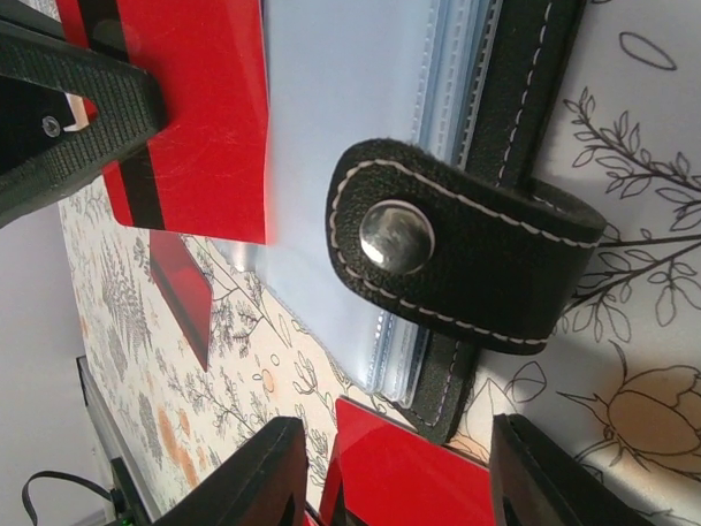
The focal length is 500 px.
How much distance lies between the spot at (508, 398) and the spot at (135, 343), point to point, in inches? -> 13.5 inches
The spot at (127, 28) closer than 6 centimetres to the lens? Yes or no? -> no
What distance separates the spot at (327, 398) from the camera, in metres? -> 0.153 metres
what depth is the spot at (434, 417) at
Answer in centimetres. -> 10.6 centimetres
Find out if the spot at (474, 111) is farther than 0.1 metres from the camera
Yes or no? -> no
